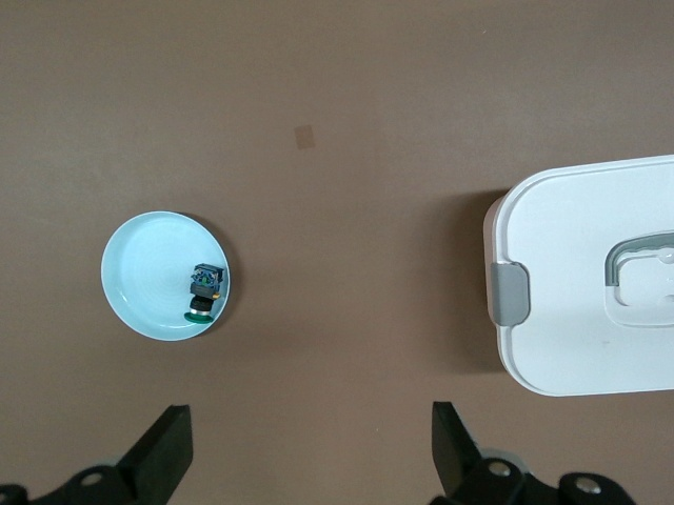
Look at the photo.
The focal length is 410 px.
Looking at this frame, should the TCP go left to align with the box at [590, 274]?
no
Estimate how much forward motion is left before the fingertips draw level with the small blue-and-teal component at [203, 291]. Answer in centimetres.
39.2 cm along the approach axis.
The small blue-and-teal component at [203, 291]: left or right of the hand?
Left, no doubt.
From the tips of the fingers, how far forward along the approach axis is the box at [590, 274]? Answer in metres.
That'd be 0.242 m.
